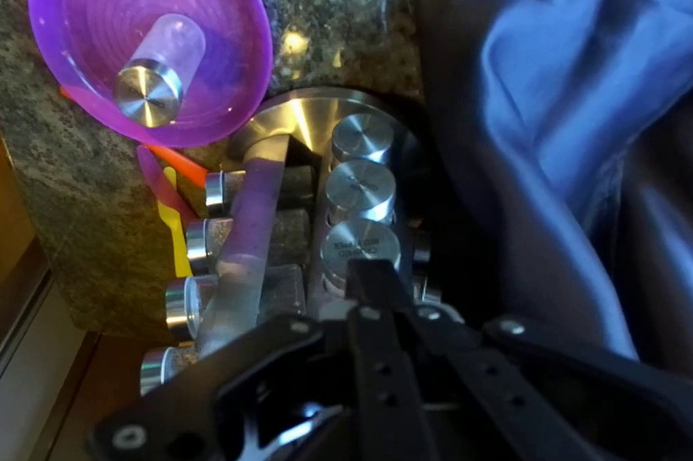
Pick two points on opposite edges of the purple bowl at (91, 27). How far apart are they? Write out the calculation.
True size ≈ 17.9 cm
Opposite edges: (51, 71), (270, 71)
Size in pixels = 270 - 51 = 219 px
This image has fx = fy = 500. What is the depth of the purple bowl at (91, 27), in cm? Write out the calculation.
Distance = focal length × true size / size in pixels = 500 × 17.9 / 219 = 40.9 cm
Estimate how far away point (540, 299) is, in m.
0.300
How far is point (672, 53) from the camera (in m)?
0.317
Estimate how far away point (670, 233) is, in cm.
34.5
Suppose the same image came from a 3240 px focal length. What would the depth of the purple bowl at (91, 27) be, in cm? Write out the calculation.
Distance = focal length × true size / size in pixels = 3240 × 17.9 / 219 = 264.8 cm
